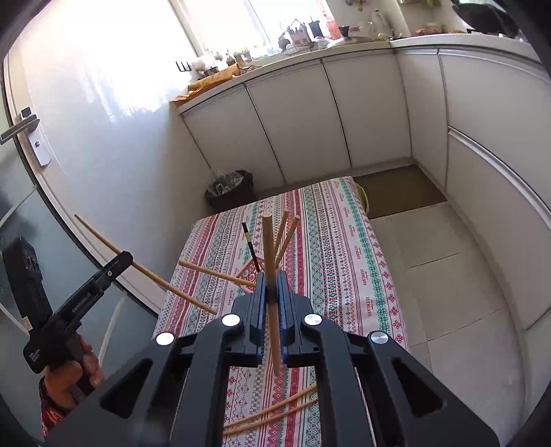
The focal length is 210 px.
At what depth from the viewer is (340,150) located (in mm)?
1062

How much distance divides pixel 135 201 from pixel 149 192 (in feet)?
0.285

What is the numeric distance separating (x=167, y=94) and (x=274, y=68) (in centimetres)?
58.1

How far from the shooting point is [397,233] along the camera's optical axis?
79.5cm

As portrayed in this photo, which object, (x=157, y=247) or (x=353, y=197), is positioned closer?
(x=353, y=197)

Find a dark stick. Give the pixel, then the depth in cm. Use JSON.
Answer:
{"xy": [250, 247], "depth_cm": 41.9}

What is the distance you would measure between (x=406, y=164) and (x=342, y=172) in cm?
42.2

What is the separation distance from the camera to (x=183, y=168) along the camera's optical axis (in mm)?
957

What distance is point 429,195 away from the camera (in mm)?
856

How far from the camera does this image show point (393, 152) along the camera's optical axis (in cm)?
102.5

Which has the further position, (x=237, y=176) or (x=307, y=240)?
(x=237, y=176)

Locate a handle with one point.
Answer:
[21,126]

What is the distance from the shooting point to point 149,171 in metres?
0.741

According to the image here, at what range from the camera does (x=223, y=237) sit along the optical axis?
0.672m

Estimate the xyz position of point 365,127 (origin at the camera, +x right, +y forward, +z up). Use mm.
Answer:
(490, 952, 528)

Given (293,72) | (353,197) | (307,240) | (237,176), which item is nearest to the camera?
(307,240)

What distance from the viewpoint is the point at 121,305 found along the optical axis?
16.46 inches

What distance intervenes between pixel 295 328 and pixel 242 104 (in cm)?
110.0

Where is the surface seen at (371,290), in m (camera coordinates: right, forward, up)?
(0.192, 0.365, -0.122)
